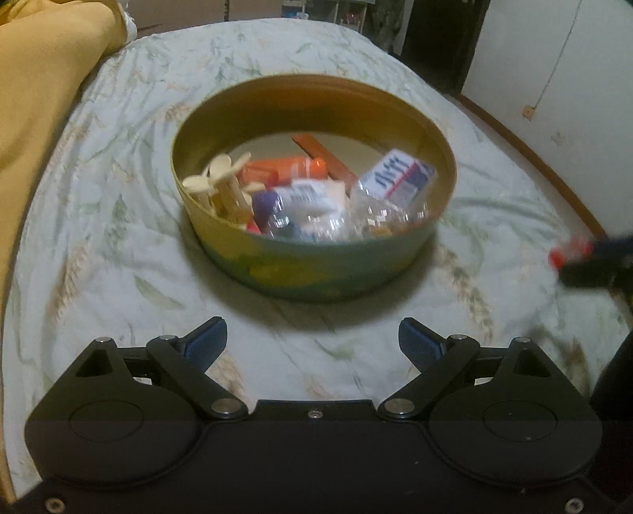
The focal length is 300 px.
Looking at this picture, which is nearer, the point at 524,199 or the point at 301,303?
the point at 301,303

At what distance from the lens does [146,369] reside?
80 mm

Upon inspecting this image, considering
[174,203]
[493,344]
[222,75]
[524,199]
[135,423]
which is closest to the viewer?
[135,423]

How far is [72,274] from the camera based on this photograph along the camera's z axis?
22.0cm

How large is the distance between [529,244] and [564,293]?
0.276 feet

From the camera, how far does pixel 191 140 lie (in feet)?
0.948

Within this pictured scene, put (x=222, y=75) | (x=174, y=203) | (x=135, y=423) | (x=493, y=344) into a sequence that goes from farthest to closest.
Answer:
(x=222, y=75) > (x=174, y=203) > (x=493, y=344) > (x=135, y=423)

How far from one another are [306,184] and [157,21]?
2.152 metres

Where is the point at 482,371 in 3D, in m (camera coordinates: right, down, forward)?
(0.056, 0.041, 0.081)

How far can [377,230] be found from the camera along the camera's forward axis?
24.9 centimetres

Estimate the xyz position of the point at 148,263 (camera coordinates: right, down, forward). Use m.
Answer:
(-0.157, 0.013, 0.247)

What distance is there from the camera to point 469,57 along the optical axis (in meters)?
1.847

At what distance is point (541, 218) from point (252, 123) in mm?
443

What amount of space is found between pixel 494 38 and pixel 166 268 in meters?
2.625

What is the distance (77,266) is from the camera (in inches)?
8.90

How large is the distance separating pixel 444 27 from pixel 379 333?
2.845 m

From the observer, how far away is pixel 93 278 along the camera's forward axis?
22.4cm

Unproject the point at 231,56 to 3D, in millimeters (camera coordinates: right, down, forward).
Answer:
(-189, -429, 537)

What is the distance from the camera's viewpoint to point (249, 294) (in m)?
0.252

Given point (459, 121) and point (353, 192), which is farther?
point (459, 121)

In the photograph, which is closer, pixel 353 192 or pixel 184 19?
pixel 353 192

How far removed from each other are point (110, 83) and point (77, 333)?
1.790ft

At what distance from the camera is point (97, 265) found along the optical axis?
23.2 cm
